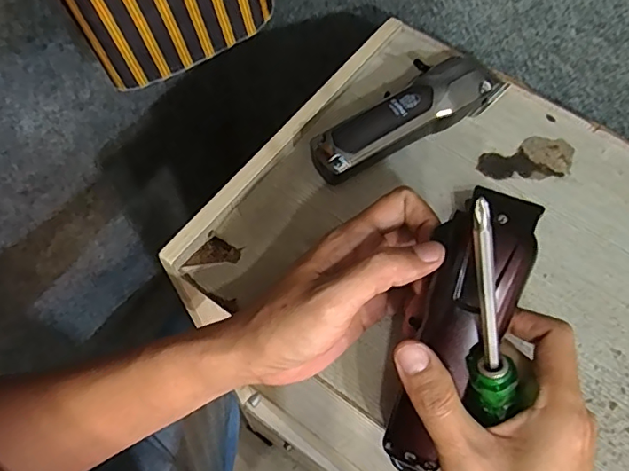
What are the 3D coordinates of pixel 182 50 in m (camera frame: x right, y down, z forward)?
(-0.094, -0.132, 0.376)

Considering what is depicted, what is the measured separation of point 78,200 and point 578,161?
542 millimetres

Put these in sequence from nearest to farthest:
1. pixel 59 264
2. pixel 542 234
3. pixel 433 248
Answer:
pixel 433 248 < pixel 542 234 < pixel 59 264

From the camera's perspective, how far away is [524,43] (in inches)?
18.06

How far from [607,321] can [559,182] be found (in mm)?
114

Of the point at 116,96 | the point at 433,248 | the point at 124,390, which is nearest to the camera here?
the point at 433,248

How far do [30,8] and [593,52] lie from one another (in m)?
0.475

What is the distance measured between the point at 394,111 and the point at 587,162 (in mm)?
166

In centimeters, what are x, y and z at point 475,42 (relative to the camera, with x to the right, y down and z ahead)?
(15.0, -18.0, 48.8)

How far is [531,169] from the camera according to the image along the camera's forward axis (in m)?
0.415

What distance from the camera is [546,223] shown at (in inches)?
15.43

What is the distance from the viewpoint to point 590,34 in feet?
1.378

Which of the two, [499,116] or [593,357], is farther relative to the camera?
[499,116]

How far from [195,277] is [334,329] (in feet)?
0.441

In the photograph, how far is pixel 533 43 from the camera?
45.4 centimetres

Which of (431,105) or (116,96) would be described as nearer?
(431,105)

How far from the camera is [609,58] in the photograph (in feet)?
1.398

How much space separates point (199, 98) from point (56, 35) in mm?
251

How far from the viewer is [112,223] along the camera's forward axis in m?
0.720

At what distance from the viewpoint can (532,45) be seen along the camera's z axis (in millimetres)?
457

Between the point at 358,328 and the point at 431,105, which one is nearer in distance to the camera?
the point at 358,328

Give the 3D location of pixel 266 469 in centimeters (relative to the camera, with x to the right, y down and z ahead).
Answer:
(-10.4, 51.0, 113.4)

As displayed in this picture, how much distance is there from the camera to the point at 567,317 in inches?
14.24
